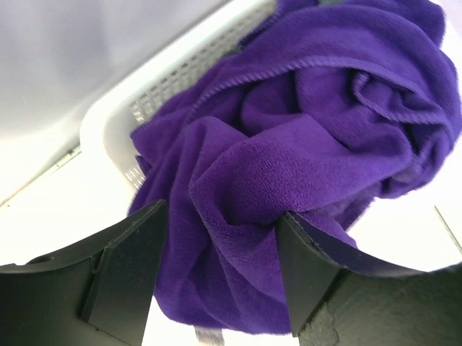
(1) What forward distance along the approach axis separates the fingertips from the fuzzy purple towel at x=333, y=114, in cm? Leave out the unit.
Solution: 7.4
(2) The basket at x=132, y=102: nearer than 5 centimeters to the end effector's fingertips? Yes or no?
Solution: no
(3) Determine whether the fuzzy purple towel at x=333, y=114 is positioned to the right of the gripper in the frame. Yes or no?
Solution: yes
